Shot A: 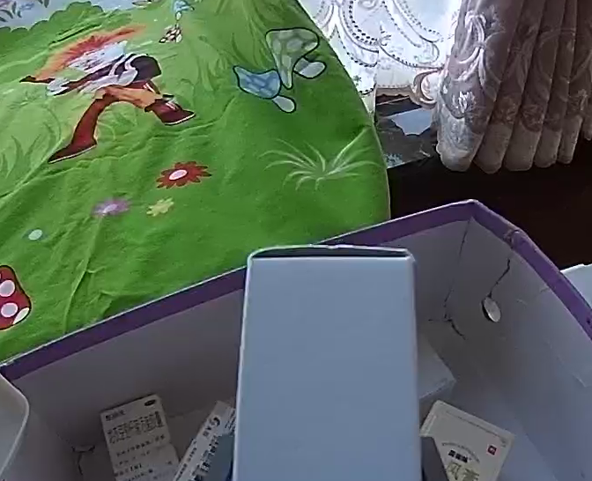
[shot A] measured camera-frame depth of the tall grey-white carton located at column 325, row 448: 0.094m
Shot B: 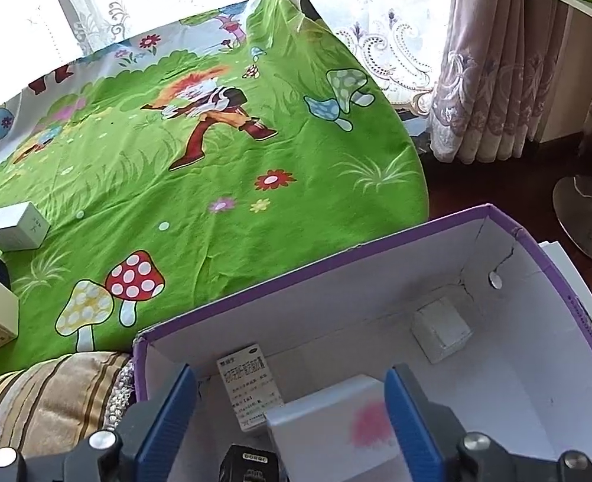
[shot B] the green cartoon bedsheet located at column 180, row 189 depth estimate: 0.342m
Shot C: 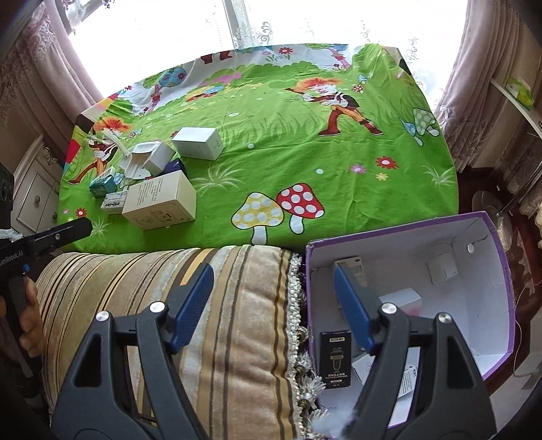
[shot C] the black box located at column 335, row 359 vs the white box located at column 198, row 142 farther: The white box
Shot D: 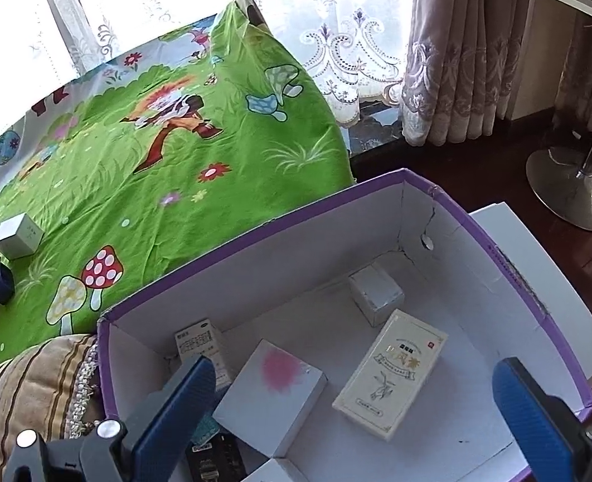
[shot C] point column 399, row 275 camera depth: 0.283m
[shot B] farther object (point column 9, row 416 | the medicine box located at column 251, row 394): The medicine box located at column 251, row 394
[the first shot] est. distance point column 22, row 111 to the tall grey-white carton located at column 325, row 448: 0.483m
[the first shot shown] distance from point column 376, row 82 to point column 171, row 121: 0.798m
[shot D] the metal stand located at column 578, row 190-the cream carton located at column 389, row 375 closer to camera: The cream carton
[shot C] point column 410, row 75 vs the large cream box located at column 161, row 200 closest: The large cream box located at column 161, row 200
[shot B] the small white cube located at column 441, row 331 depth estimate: 0.280m
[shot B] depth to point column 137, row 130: 0.439m
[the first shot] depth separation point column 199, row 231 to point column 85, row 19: 0.285m
